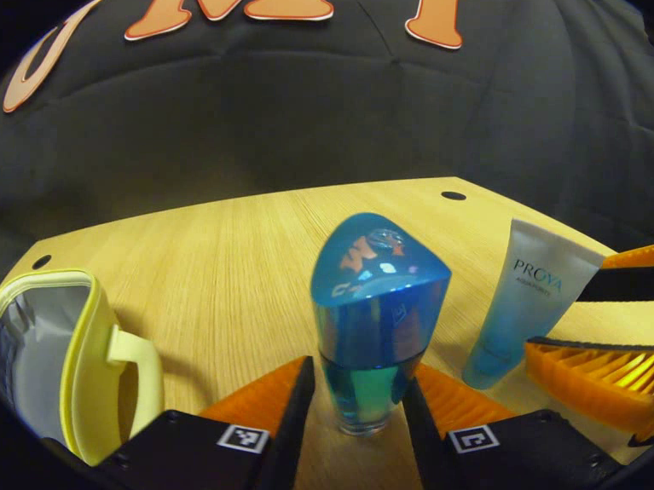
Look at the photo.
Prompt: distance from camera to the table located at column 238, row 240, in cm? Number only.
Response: 38.0

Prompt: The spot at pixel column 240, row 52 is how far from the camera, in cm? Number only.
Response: 34.9

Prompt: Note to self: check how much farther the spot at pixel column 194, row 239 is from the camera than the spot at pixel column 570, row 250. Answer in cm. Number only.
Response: 30.3

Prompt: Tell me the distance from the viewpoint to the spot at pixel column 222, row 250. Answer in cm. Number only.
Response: 35.7

